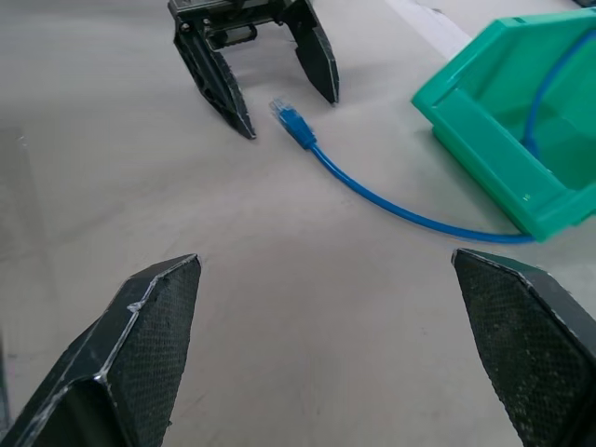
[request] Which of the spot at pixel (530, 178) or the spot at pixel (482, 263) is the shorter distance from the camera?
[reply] The spot at pixel (482, 263)
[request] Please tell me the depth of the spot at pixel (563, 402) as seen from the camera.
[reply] About 6.0cm
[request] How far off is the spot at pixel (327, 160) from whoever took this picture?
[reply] About 22.0cm
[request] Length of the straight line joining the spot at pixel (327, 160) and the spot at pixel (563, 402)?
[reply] About 17.5cm
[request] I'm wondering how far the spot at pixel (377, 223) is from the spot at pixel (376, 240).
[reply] About 1.3cm
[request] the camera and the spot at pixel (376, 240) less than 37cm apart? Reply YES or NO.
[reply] YES
